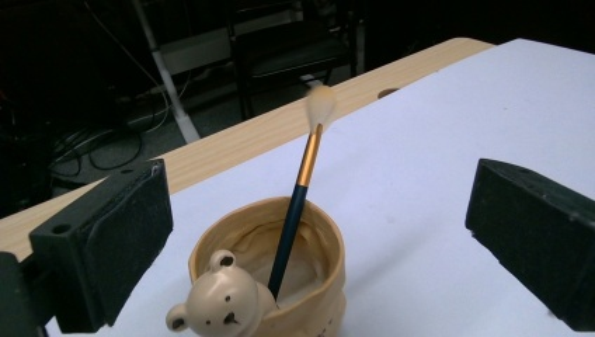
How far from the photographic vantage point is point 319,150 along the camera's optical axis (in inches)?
12.38

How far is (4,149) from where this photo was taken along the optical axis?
3.722 ft

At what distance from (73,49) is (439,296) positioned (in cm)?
156.9

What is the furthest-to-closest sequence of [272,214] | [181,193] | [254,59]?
[254,59]
[181,193]
[272,214]

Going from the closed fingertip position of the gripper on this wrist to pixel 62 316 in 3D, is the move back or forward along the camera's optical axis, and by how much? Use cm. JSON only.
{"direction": "back", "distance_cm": 5.0}

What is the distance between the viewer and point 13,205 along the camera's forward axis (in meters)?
1.108

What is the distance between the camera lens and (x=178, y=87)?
169.3 centimetres

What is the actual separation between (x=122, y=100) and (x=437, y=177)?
1771 millimetres

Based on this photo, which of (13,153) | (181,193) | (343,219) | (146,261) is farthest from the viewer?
(13,153)

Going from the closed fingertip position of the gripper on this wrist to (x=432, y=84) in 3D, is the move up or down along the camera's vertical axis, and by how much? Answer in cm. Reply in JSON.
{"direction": "up", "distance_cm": 11.0}

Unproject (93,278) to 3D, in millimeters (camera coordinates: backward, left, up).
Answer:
(-61, 41, -22)

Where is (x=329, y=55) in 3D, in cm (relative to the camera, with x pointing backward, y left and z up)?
(-105.0, -10.8, 39.0)

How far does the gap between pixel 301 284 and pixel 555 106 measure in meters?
0.352

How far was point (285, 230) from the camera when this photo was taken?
16.6cm

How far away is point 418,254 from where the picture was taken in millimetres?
221

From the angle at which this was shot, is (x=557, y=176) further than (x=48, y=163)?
No

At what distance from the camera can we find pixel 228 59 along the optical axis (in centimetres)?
184.5

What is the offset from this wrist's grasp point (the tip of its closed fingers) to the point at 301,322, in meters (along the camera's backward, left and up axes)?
(-0.026, 0.008, -0.068)

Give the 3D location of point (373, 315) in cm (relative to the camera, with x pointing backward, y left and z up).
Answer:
(-19.3, -4.8, -9.3)

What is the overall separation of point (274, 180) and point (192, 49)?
1297 millimetres

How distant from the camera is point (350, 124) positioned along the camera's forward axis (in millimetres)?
344

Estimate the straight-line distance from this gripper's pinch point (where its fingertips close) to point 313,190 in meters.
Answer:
0.164

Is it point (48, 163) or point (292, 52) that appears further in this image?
point (48, 163)

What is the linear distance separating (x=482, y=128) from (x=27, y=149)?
1.619 metres

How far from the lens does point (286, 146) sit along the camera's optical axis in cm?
32.2

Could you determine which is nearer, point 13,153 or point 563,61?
point 563,61

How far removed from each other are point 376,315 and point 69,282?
17.9 cm
